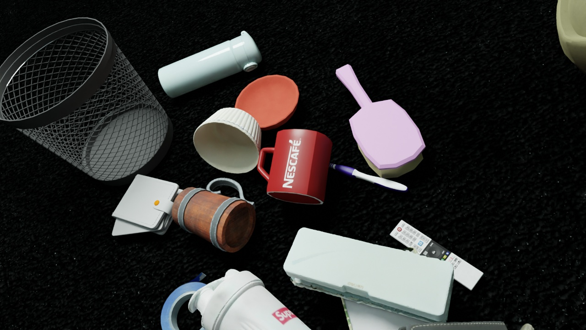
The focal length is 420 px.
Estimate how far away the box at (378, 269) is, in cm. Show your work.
Endpoints: (288, 253), (451, 294)
Real size ≈ 20.5 cm
Size in pixels = √((451 − 288)² + (294 − 253)²) = 168 px
Distance = focal length × real size / size in pixels = 420 × 20.5 / 168 = 51.2 cm
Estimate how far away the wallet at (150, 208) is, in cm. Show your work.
Endpoints: (112, 235), (178, 185)
Real size ≈ 14.3 cm
Size in pixels = √((178 − 112)² + (235 − 185)²) = 83 px
Distance = focal length × real size / size in pixels = 420 × 14.3 / 83 = 72.4 cm
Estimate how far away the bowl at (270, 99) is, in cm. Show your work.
Endpoints: (293, 80), (257, 122)
Real size ≈ 10.1 cm
Size in pixels = √((293 − 257)² + (122 − 80)²) = 55 px
Distance = focal length × real size / size in pixels = 420 × 10.1 / 55 = 77.1 cm
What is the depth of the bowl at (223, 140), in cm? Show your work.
Endpoints: (193, 140), (261, 140)
Real size ≈ 11.6 cm
Size in pixels = 261 − 193 = 68 px
Distance = focal length × real size / size in pixels = 420 × 11.6 / 68 = 71.6 cm
